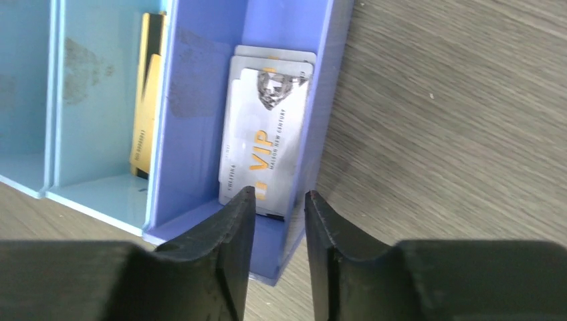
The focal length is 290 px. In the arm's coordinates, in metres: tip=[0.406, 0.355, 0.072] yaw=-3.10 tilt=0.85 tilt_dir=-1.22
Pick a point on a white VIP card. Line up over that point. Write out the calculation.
White VIP card: pixel (264, 148)
Spot straight below the gripper: (297, 184)
Gap right in the image ≈ -0.022 m
Gap up in the image ≈ 0.023 m
Image right, in the arm's axes = (cos(yaw), sin(yaw)) = (cos(-3.10), sin(-3.10)) = (-0.999, -0.042)
Image up, in the arm's axes = (-sin(yaw), cos(yaw)) = (0.042, -0.999)
Move = gap right × image right + gap up × image up = -0.022 × (-0.999, -0.042) + 0.023 × (0.042, -0.999) = (0.023, -0.022) m
Goal = tip + move = (0.406, 0.355) + (0.023, -0.022) = (0.429, 0.333) m
Distance to move = √(0.023² + (-0.022)²) = 0.032 m
Lined up already (within 0.02 m)? 0.032 ≥ 0.02, so no
